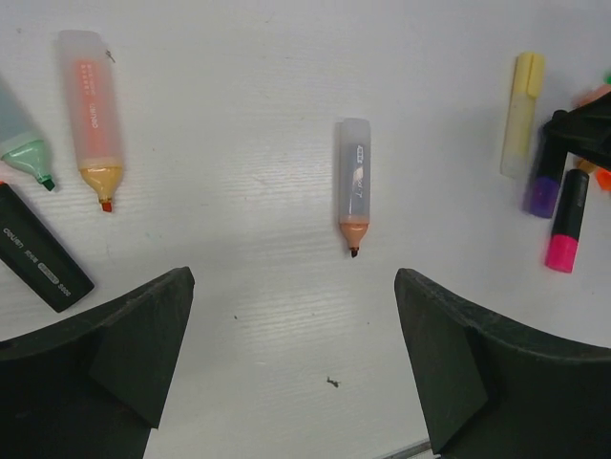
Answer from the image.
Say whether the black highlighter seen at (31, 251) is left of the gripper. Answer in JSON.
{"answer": true}
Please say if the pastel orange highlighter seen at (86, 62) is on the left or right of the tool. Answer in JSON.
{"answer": "left"}
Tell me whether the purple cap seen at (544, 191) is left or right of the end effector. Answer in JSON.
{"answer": "right"}
